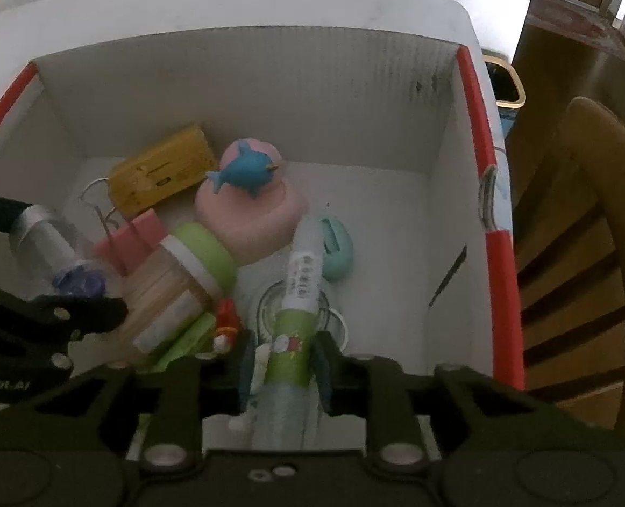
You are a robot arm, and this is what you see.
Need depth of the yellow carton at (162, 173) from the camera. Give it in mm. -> Around 219 millimetres.
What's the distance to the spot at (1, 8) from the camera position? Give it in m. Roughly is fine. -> Around 0.56 metres.
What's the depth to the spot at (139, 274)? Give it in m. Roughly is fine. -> Around 0.19 metres.
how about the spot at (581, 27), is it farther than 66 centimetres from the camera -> Yes.
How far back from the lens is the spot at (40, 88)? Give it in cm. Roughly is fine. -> Around 20 centimetres.
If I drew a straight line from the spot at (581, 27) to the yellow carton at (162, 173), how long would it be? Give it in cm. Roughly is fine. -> Around 238 centimetres.
